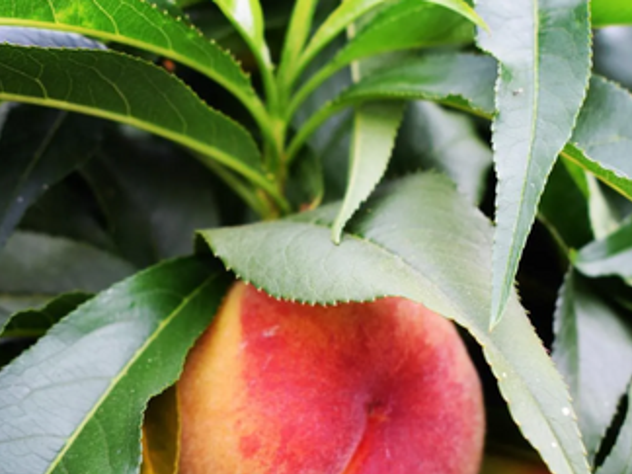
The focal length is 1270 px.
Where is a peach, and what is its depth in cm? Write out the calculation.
Pixel: (328, 435)
Edges: (180, 459), (480, 408)
Span in the image = √((480 - 180)² + (459 - 408)²) = 304 px
Real span ≈ 6.8 cm
Distance from the camera = focal length × real span / span in the image = 1270 × 6.8 / 304 = 28.4 cm
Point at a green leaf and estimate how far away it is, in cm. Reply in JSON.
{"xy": [430, 276], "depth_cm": 25.2}
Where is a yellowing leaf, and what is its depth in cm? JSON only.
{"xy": [158, 463], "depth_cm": 27.3}
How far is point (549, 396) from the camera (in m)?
0.238
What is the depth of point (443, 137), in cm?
32.5
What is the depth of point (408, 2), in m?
0.282
